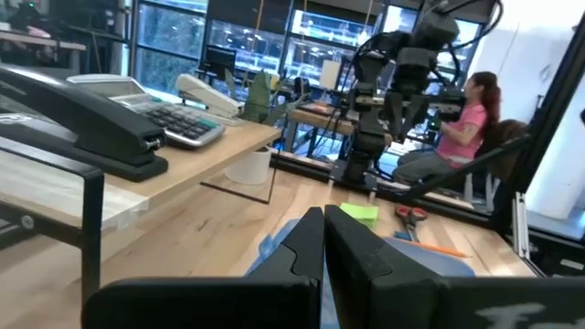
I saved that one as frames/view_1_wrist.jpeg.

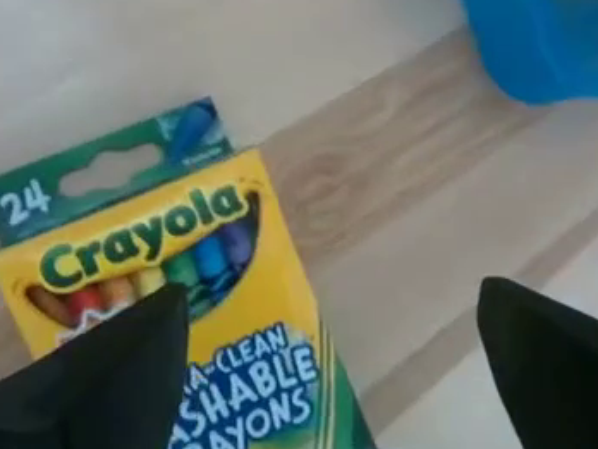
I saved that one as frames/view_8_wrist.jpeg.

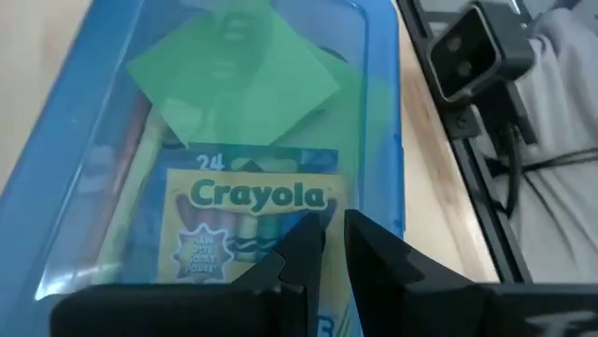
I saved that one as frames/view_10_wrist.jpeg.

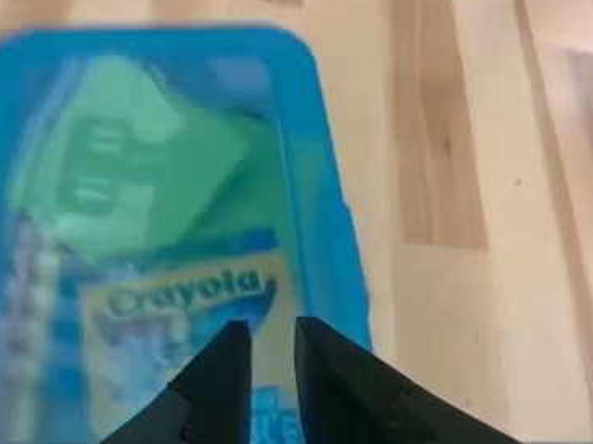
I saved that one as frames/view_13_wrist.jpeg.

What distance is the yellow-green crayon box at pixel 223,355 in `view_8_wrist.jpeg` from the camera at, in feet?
Depth: 0.5 feet.
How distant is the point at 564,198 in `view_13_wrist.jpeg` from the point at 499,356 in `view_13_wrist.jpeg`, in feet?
Roughly 0.3 feet in a straight line.
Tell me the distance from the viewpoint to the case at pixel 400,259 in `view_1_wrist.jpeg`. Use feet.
About 0.2 feet.
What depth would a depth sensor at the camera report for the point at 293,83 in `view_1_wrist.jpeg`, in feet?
Looks like 12.6 feet.
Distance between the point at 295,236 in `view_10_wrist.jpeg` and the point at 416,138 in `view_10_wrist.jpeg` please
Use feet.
About 0.4 feet apart.
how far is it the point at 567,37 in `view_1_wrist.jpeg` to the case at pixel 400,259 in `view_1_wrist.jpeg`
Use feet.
They're about 15.3 feet apart.
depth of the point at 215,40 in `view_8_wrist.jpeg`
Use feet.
Approximately 0.6 feet.
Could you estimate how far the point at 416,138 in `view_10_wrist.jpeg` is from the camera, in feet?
Close to 0.6 feet.
